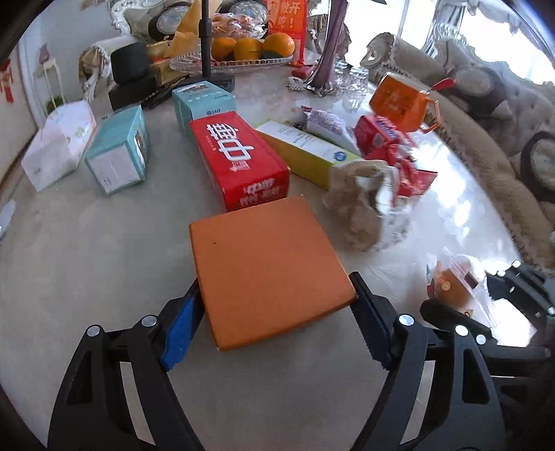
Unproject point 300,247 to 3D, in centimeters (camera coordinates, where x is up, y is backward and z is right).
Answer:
(-1.1, -10.5, 1.1)

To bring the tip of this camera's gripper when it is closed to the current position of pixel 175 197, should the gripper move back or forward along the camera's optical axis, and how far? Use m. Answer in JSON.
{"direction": "forward", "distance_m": 0.028}

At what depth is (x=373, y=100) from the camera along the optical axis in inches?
10.68

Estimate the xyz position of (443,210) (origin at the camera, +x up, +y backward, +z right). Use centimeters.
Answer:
(1.6, -18.1, 18.2)

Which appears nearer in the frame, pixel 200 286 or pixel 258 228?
pixel 200 286

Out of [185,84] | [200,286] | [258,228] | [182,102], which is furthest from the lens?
[185,84]

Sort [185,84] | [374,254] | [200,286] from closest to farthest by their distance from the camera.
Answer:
[200,286]
[374,254]
[185,84]

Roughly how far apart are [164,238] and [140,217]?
3.4 centimetres

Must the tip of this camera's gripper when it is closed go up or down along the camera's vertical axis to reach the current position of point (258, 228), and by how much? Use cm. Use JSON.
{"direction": "up", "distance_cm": 3.3}

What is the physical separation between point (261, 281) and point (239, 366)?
0.052m

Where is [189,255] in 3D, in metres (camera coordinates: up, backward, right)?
(-0.019, -0.131, -0.057)

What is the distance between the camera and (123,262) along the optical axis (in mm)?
121

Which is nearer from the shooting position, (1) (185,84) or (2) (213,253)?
(2) (213,253)

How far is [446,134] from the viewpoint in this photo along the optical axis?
1.860 ft

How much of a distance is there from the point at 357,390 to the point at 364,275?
7.6 cm

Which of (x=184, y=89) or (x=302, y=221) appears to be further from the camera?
(x=184, y=89)

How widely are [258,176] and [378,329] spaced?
10.3 centimetres

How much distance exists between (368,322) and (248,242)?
0.068 meters

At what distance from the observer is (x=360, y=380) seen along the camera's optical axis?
0.092 meters

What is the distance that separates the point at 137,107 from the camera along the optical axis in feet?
0.532

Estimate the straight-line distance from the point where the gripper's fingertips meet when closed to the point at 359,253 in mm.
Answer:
62

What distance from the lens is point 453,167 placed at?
0.246 m

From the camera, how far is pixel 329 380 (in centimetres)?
9.2

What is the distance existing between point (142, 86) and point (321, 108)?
314mm

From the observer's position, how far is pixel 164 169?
0.178 m

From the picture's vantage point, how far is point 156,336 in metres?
0.063

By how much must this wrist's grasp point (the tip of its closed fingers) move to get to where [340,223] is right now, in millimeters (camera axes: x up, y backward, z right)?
(36, -26, 48)
